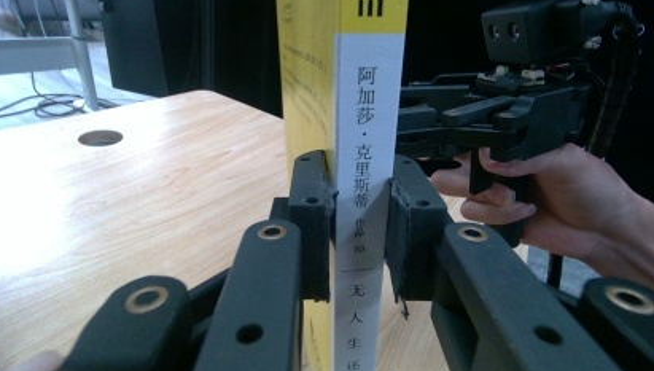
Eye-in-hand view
Range to the spot at (362, 351) (centimetres)? Answer: Measured from the camera, the spot at (362, 351) is 11.3 cm away.
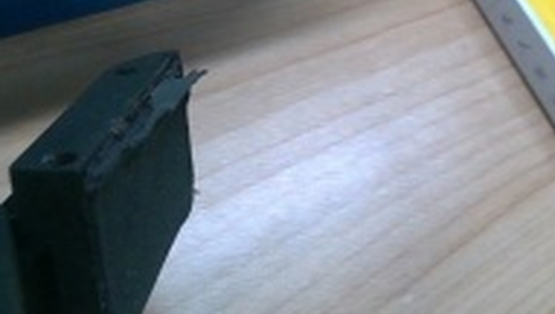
Range to the spot at (71, 234) (centimetres)? Answer: Measured from the camera, the spot at (71, 234) is 6.7 cm away.
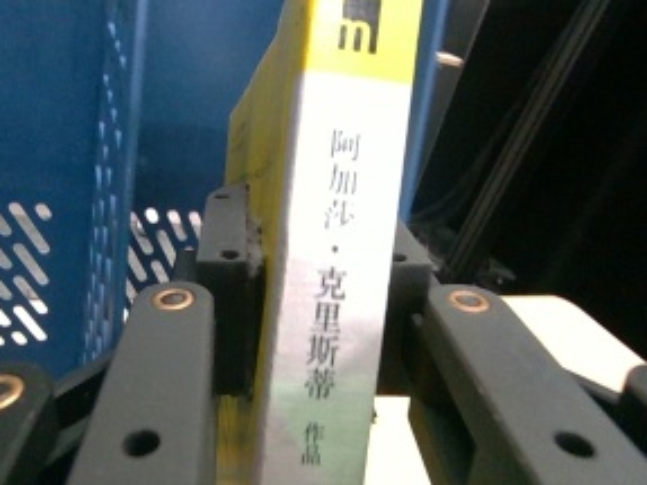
Range to the spot at (352, 280) (centimetres)? Answer: Measured from the camera, the spot at (352, 280) is 7.6 cm away.
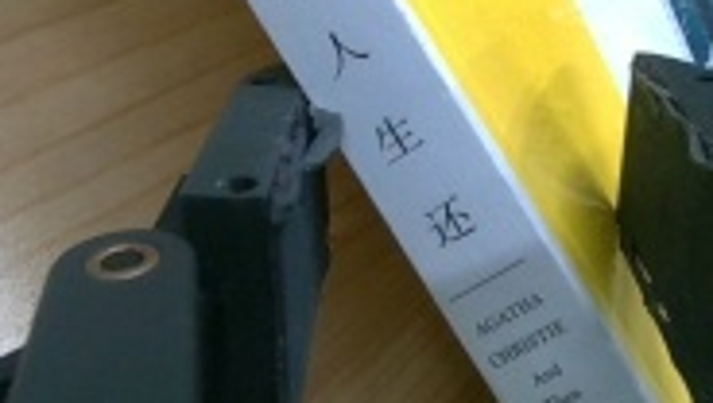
Range to the spot at (428, 269) (centimetres)? Answer: Measured from the camera, the spot at (428, 269) is 9.6 cm away.
